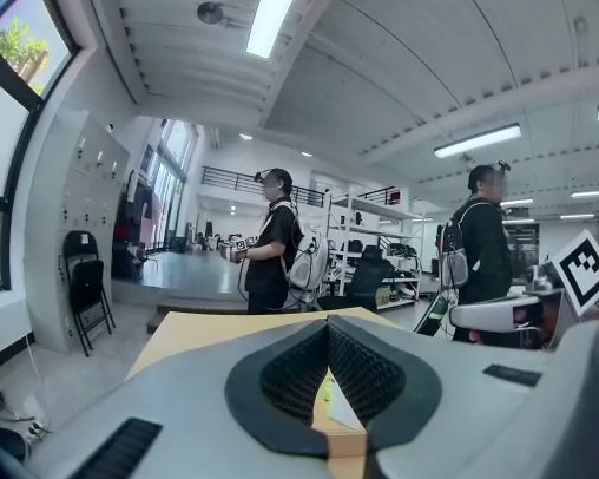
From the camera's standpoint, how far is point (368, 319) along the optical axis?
2.657 feet

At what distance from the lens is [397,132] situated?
207.7 centimetres

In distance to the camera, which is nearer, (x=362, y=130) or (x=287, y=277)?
(x=287, y=277)

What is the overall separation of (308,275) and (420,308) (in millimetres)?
2828

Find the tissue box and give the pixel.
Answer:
(340, 415)

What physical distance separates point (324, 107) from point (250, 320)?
2.388 metres

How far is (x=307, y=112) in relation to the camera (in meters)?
2.064

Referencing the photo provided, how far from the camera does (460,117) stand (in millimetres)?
1289

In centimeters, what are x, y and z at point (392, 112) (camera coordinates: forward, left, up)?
(172.4, -110.5, 158.5)

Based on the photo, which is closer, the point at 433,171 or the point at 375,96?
the point at 375,96

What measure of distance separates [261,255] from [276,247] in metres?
0.106

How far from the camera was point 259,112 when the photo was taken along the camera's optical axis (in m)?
2.138

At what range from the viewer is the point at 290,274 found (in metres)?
1.152

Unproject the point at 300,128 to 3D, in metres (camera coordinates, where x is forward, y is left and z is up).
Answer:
(2.415, 0.026, 1.675)

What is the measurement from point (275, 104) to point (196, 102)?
1.089m

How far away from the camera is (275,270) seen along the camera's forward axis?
111.6 centimetres

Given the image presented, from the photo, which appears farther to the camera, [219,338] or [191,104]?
[191,104]

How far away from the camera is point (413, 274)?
9.775 ft
